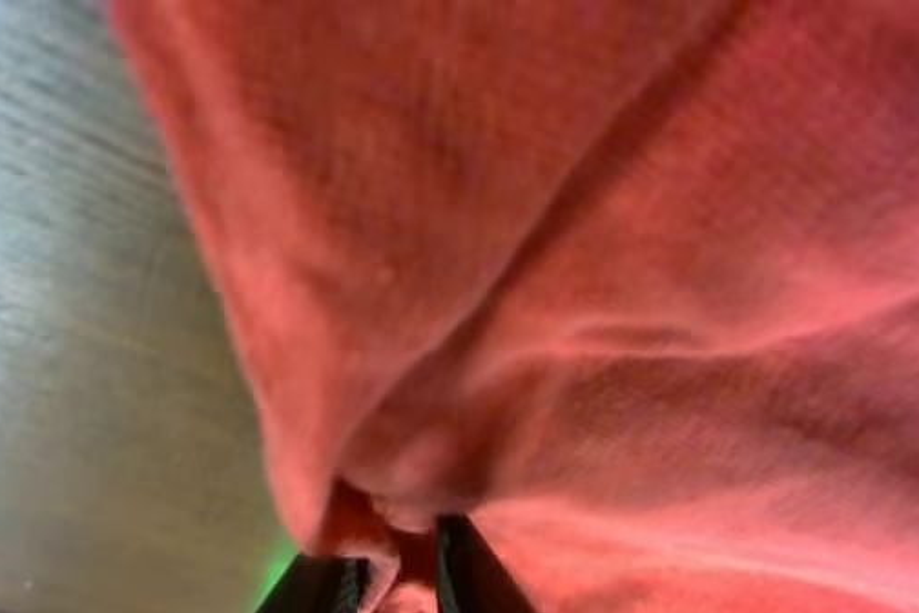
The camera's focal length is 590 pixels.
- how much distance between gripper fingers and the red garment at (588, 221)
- 6.2 centimeters, roughly.
